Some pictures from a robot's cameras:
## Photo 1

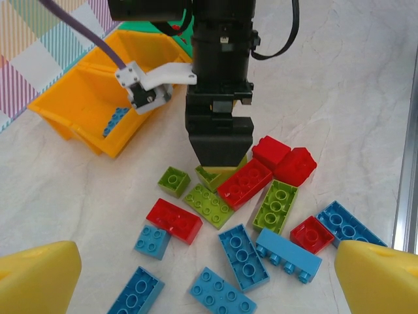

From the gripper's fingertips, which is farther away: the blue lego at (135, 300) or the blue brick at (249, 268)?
the blue lego
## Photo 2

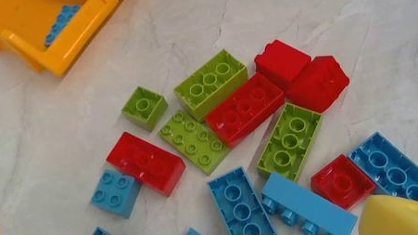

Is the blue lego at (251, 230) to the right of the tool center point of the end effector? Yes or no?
yes
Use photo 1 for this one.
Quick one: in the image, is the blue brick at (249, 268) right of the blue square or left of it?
right
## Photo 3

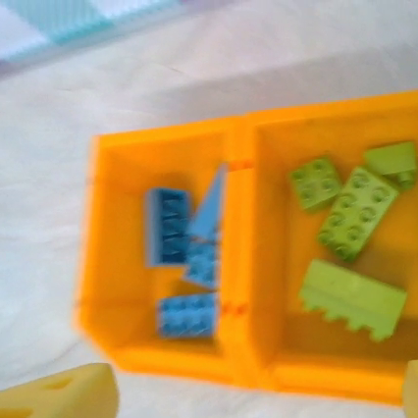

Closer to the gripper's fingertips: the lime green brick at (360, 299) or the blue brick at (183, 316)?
the lime green brick
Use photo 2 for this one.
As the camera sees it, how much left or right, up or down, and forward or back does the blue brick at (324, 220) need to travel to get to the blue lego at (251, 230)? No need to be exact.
left by 4cm / down by 2cm / forward by 2cm
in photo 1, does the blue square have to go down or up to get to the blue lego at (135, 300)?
down
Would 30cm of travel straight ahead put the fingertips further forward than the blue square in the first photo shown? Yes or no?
yes
